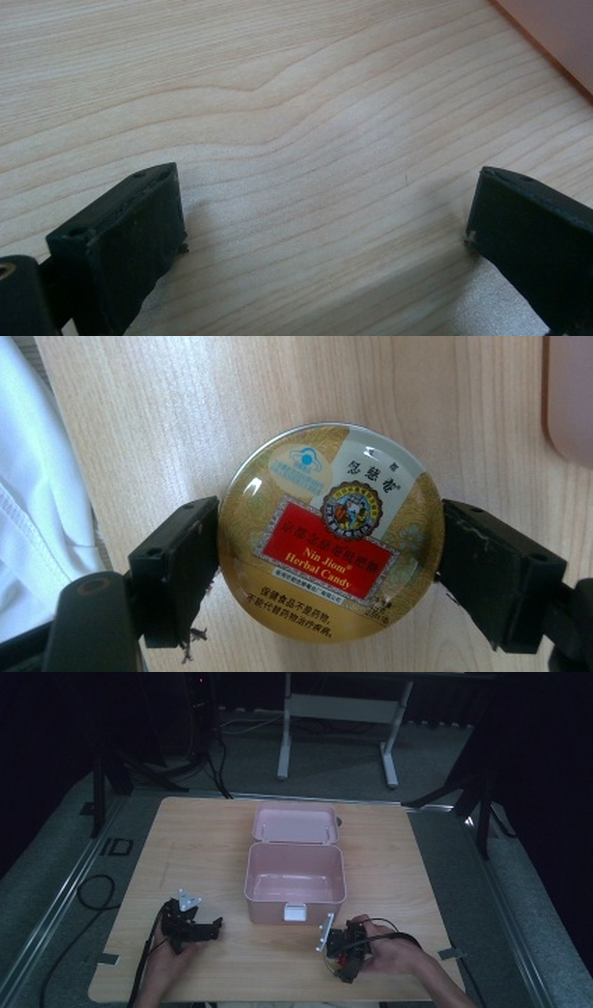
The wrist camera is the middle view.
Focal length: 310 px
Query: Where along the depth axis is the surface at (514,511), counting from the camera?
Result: 117 mm
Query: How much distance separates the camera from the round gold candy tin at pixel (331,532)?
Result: 83 mm
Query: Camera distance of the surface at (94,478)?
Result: 111 mm
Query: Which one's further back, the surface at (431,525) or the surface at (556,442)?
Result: the surface at (556,442)
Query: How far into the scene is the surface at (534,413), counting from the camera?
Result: 109 mm
